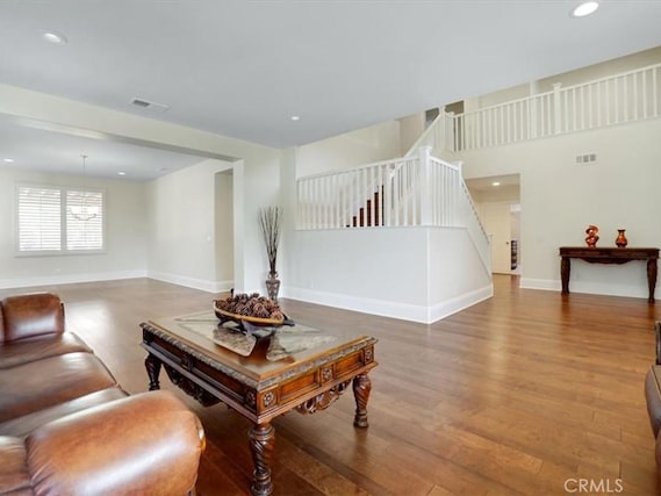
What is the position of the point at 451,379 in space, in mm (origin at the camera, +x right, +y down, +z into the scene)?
(915, 1000, 2607)

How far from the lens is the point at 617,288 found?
19.3 ft

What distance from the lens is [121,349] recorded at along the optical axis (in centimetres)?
332

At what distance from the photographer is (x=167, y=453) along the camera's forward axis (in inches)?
29.7

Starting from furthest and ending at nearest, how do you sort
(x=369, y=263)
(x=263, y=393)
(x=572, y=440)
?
(x=369, y=263) → (x=572, y=440) → (x=263, y=393)

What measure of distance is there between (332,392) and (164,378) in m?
1.62

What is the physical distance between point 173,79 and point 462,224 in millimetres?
4403

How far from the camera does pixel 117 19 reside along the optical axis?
2463mm

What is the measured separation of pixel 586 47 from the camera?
3.00 metres

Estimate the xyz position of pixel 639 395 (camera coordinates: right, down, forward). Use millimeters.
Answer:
(2054, 983, 2320)

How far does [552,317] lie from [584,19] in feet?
10.8

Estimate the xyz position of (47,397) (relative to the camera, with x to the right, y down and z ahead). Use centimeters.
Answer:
(-119, 63, 139)

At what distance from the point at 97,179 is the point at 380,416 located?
9.35 metres

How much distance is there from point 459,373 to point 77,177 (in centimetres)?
951

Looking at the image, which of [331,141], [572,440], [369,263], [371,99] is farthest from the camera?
[331,141]

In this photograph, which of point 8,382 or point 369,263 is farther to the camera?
point 369,263

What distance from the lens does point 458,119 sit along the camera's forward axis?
311 inches

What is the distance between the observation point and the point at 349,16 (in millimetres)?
2525

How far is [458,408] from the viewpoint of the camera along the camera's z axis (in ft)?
7.13

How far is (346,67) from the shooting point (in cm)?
330

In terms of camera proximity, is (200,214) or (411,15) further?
(200,214)

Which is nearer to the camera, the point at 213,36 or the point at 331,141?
the point at 213,36

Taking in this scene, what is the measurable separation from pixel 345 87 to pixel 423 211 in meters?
1.76
